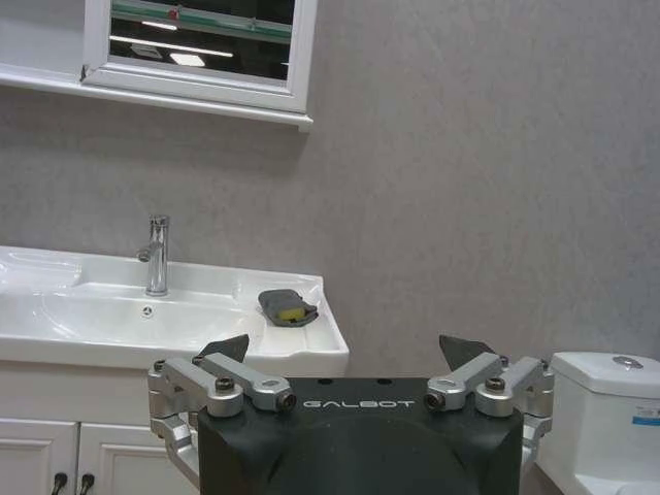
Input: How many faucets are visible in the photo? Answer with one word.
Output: One
Input: So how far away from us is the dark grey towel at pixel (287, 307) in this picture? No need to be exact.
Output: 85 centimeters.
Input: From the spot at (657, 400), how far is the dark grey towel at pixel (287, 307)? No need to be exact.
Output: 98 centimeters.
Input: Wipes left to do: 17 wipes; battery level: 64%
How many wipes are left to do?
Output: There are 17 wipes left to do.
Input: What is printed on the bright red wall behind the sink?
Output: The wall is plain grey, not red.
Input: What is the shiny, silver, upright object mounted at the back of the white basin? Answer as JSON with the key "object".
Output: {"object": "faucet"}
